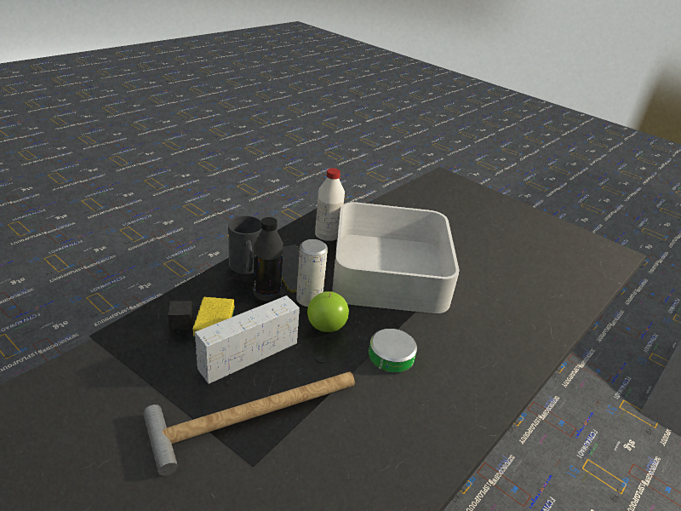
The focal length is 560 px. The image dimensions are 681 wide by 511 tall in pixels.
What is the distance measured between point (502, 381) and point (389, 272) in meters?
0.290

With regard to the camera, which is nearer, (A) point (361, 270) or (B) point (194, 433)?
(B) point (194, 433)

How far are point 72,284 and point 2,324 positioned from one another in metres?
0.314

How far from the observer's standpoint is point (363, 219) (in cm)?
132.1

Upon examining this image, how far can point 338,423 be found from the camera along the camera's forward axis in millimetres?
890

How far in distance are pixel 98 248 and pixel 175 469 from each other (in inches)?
81.98

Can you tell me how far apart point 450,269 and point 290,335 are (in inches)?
14.85

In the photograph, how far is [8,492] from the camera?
2.446ft

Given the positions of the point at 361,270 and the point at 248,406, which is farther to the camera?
the point at 361,270

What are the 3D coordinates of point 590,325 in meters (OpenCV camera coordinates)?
(0.526, 0.148, 1.172)

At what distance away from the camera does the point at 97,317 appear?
7.385 feet

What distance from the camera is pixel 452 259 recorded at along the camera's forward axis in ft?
3.804

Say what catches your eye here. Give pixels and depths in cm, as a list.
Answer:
- block (180,315): 100.5 cm
- hammer (228,417): 85.2 cm
- bin (395,251): 130.5 cm
- can (311,270): 105.8 cm

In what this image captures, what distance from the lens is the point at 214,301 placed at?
1062 mm

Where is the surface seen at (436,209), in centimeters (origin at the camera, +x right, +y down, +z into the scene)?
(25.8, -12.3, 149.7)

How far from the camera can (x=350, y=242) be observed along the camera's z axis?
4.327ft

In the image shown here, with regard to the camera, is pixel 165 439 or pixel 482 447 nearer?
pixel 165 439

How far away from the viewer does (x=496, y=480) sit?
71.26 inches
